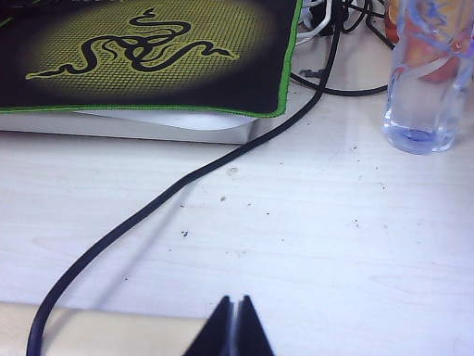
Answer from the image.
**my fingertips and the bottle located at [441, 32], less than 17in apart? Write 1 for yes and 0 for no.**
1

